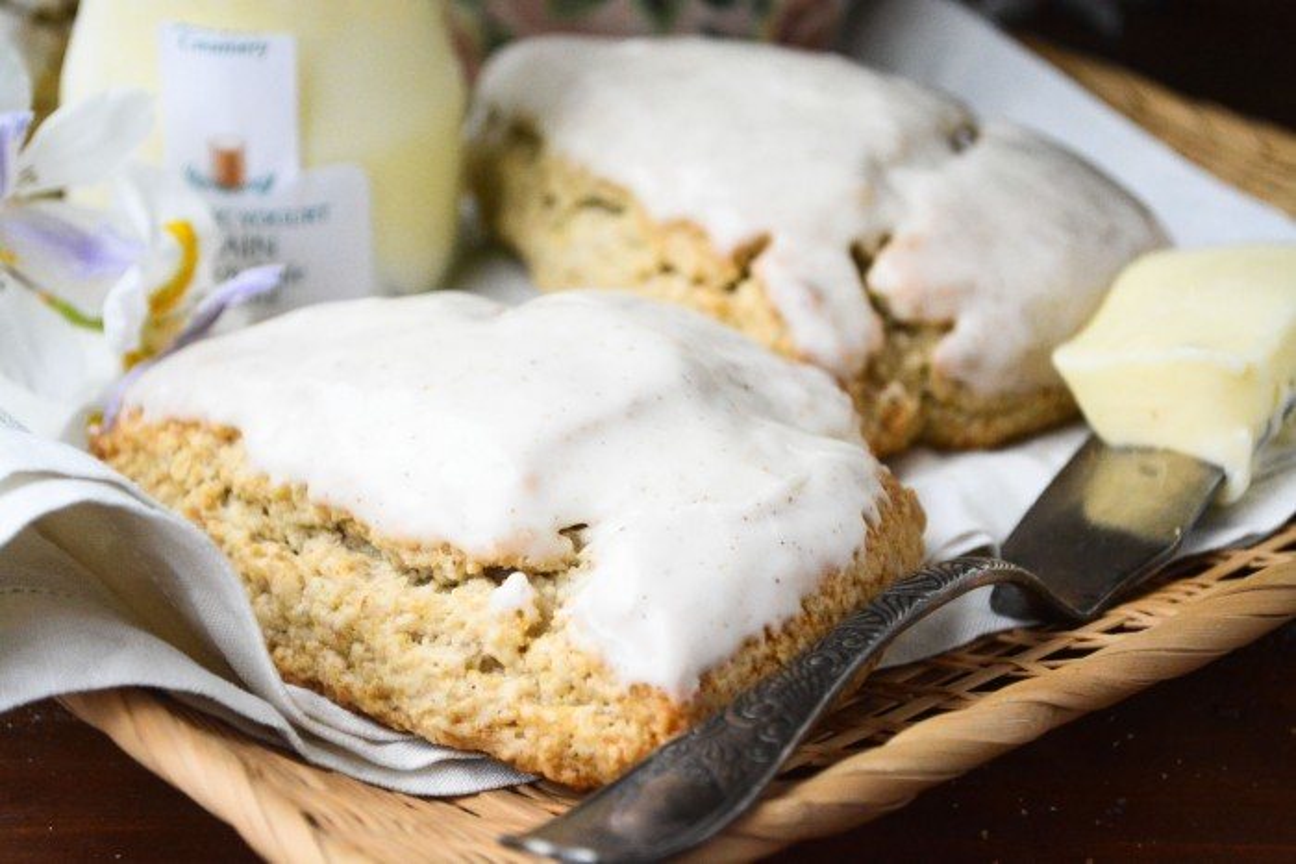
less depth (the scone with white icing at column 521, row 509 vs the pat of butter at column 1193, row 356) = the scone with white icing
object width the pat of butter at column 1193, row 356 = 2.9 cm
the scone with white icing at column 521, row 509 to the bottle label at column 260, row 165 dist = 8.3 cm
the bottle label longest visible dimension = 4.2 cm
